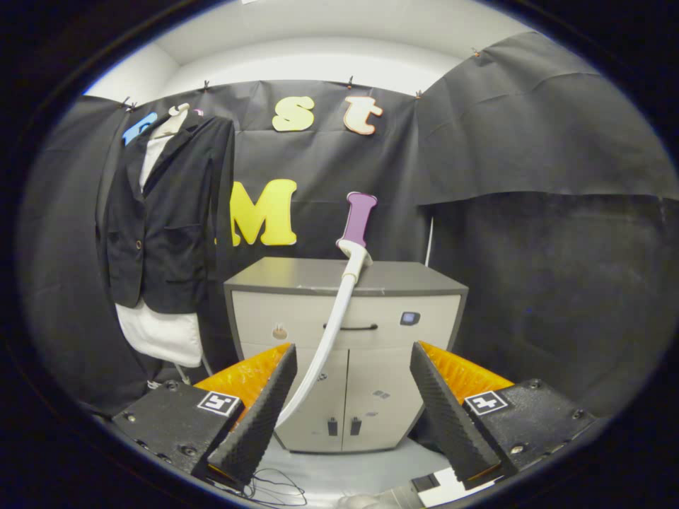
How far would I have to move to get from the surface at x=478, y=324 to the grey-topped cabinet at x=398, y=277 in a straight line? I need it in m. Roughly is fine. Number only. 0.37
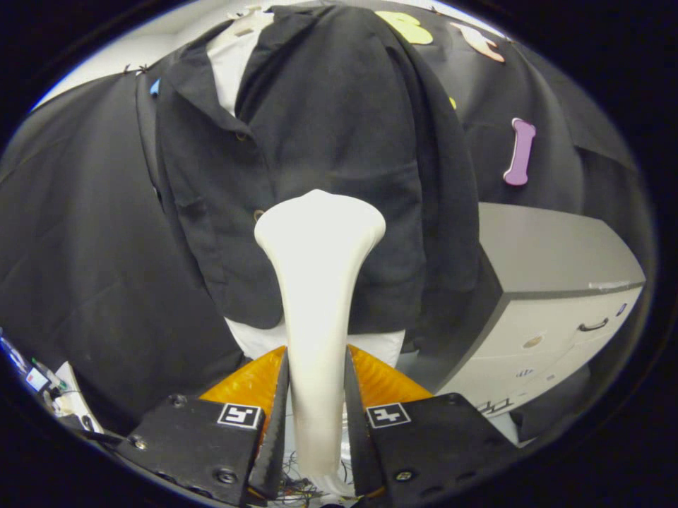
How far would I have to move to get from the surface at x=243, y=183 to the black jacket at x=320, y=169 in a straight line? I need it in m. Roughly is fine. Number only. 0.09
